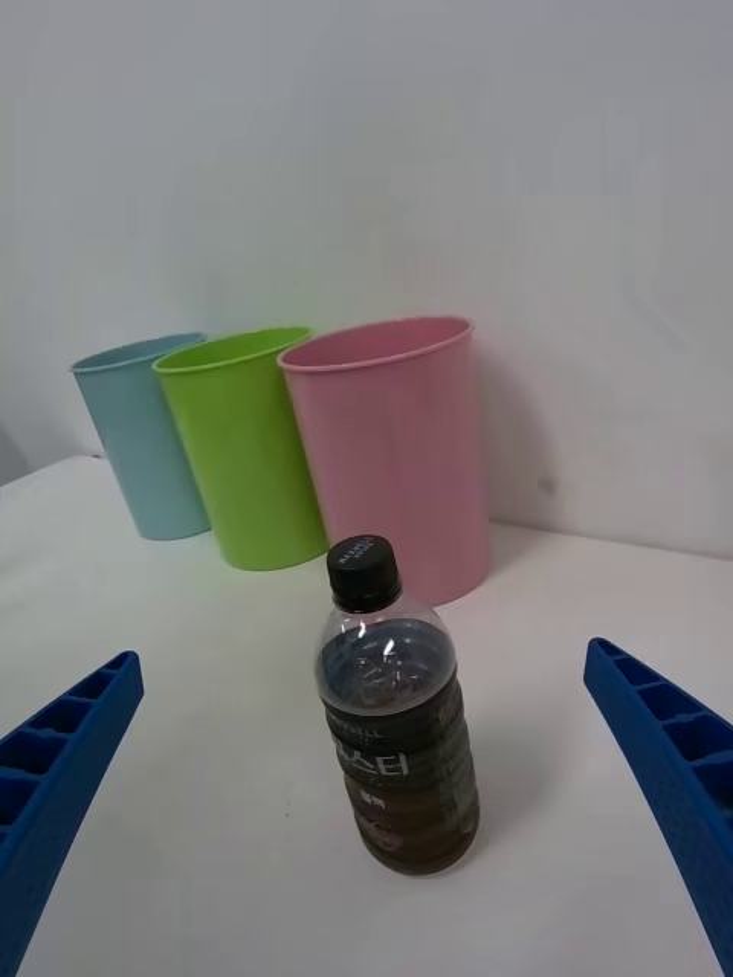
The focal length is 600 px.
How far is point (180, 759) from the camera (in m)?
0.412
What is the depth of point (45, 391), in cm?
108.9
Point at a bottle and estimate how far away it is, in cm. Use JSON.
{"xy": [394, 718], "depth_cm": 26.1}
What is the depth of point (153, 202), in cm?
71.7
